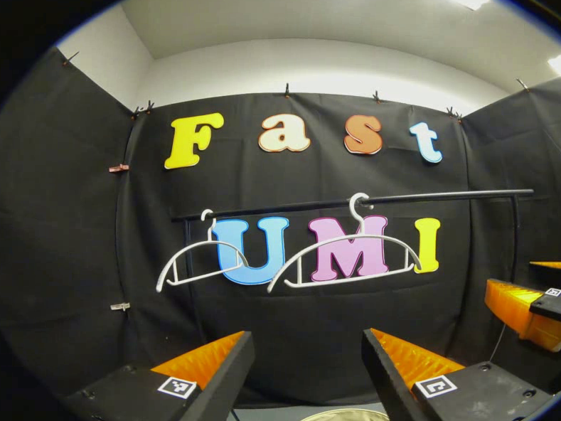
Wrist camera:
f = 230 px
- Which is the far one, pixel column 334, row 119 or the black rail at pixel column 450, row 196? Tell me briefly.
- Pixel column 334, row 119 lies farther out.
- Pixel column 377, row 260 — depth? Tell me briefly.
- Around 853 mm.
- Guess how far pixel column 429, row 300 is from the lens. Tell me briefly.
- About 817 mm from the camera.
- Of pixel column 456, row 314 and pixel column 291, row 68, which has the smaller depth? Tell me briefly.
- That would be pixel column 456, row 314.
